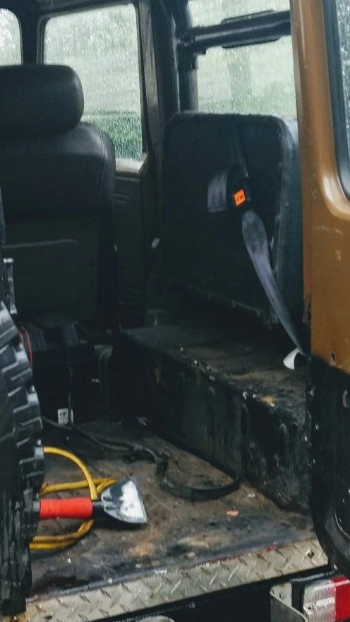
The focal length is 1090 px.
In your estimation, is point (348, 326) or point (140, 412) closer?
point (348, 326)

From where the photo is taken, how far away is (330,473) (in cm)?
252

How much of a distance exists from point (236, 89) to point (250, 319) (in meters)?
0.79

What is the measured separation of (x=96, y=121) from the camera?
4599mm

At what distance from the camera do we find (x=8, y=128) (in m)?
3.34

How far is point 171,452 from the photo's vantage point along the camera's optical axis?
335 cm

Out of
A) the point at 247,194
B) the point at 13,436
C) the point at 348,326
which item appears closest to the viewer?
the point at 13,436

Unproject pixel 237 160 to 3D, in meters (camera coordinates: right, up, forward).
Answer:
(0.19, 0.45, 3.29)

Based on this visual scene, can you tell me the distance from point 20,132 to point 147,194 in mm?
1049

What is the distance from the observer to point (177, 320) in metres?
3.94

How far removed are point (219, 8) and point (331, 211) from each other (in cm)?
156

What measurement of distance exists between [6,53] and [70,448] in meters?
2.15

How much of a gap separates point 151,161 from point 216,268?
951 mm

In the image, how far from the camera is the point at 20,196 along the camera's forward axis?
3.75 metres

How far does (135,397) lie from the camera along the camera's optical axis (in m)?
3.69

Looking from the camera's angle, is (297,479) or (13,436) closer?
(13,436)

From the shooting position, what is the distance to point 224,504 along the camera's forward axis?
9.40 feet

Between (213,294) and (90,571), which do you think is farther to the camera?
(213,294)

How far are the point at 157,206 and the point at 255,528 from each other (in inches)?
76.3

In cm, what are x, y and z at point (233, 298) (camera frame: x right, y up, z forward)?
(19, 4, 346)

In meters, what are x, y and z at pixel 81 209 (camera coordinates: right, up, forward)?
(-0.33, 0.36, 3.91)

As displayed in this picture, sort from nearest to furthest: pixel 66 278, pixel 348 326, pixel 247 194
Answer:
pixel 348 326 → pixel 247 194 → pixel 66 278

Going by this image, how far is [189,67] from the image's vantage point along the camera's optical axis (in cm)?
407
